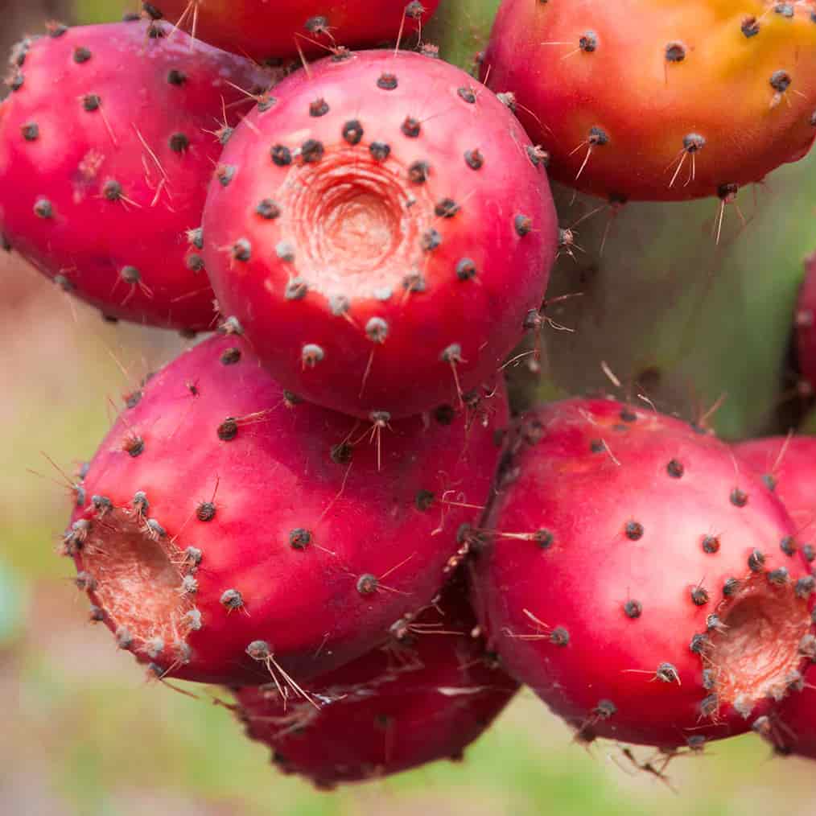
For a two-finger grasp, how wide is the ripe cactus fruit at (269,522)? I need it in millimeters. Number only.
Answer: 54
